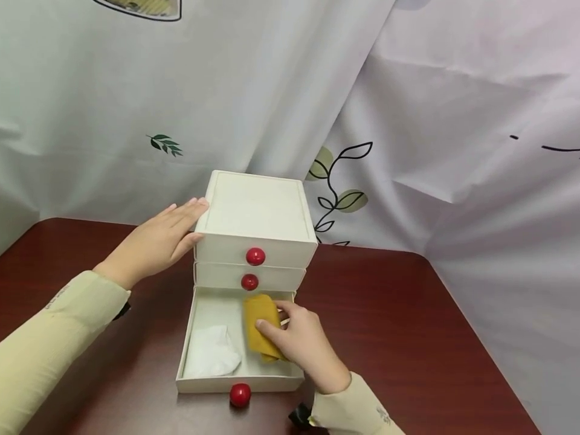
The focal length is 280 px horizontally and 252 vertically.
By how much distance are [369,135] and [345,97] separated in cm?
10.8

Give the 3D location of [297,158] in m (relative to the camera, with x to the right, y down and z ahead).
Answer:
(0.014, -0.134, 0.571)

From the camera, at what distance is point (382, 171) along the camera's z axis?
0.623 metres

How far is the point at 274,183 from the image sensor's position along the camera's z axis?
548 millimetres

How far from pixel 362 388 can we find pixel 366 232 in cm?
45.5

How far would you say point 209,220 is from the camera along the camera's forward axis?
0.422 m

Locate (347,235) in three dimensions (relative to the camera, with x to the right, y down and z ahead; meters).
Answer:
(0.154, 0.054, 0.758)

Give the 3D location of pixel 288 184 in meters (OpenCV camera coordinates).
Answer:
(-0.004, -0.073, 0.555)

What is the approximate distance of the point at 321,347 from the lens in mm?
373

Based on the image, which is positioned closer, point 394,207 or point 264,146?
point 264,146

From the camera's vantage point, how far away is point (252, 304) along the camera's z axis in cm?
44.9

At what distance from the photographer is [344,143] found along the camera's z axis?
0.595 metres

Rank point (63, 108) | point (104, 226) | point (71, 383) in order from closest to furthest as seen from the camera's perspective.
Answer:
point (71, 383) < point (63, 108) < point (104, 226)

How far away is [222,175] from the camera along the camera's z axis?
20.89 inches

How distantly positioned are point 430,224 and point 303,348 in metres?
0.478

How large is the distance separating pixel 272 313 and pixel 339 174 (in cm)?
37.0

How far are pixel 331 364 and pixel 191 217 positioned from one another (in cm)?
29.8

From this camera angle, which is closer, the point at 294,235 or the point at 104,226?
the point at 294,235

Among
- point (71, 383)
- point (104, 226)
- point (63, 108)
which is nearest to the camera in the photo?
point (71, 383)

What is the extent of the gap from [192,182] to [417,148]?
0.471 meters

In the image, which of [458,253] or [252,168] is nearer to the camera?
[252,168]

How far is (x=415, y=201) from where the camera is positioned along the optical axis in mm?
647

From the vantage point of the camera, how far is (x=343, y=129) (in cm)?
57.3
